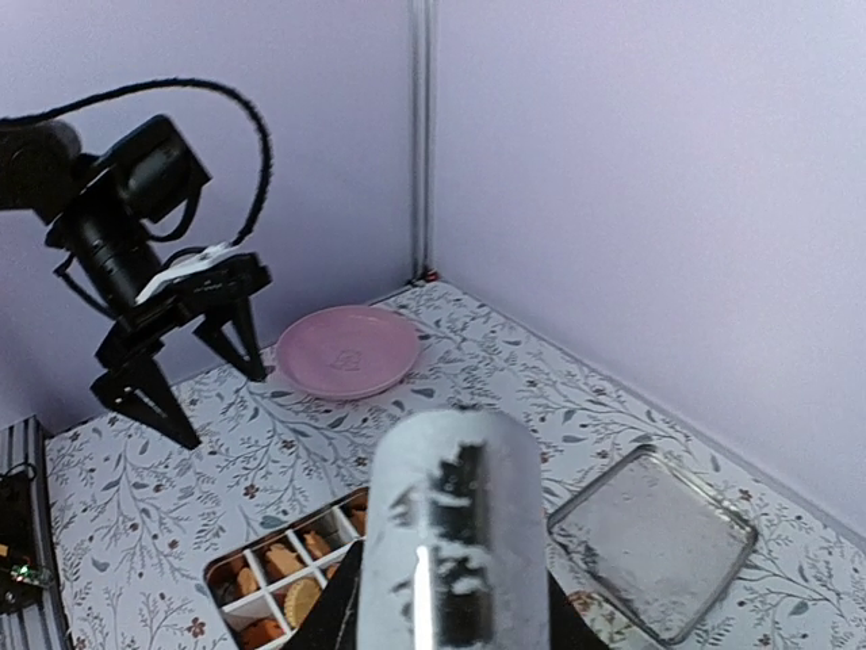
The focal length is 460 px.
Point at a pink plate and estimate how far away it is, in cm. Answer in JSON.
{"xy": [341, 352], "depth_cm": 64.0}
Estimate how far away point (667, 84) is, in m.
0.42
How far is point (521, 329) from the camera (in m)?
0.70
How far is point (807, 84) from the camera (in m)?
0.30
